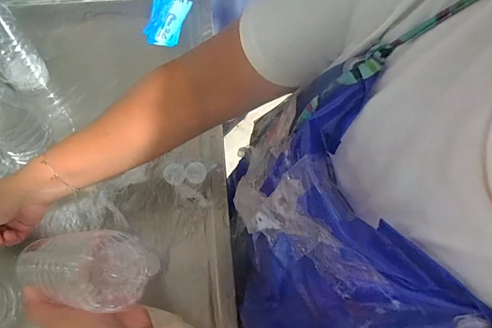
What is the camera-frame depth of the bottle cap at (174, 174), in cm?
48.9
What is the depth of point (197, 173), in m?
0.487
